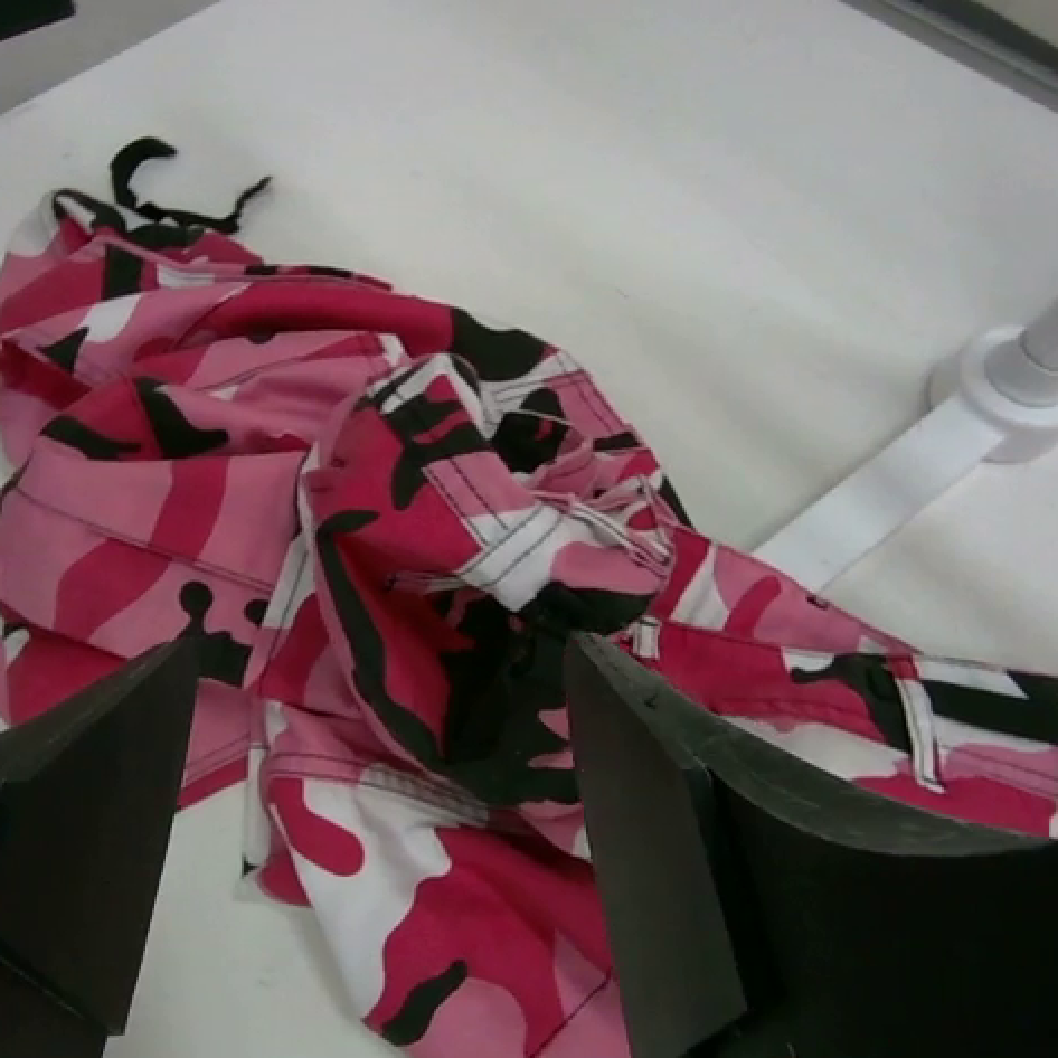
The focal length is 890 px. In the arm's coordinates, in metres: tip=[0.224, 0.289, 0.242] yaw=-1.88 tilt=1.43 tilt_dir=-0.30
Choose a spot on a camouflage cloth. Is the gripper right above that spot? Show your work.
Camouflage cloth: pixel (347, 482)
Spot straight below the gripper: (449, 879)
Gap right in the picture ≈ -0.019 m
Gap up in the picture ≈ 0.090 m
Picture right, in the arm's axes = (cos(yaw), sin(yaw)) = (cos(-1.88), sin(-1.88)) = (-0.304, -0.953)
Picture up, in the arm's axes = (-sin(yaw), cos(yaw)) = (0.953, -0.304)
Move = gap right · picture right + gap up · picture up = -0.019 · (-0.304, -0.953) + 0.090 · (0.953, -0.304) = (0.092, -0.009) m
New position = tip + move = (0.224, 0.289) + (0.092, -0.009) = (0.316, 0.280) m
Length of the move = √(0.092² + (-0.009)²) = 0.092 m
Lined up (within 0.02 m)? 0.092 ≥ 0.02, so no
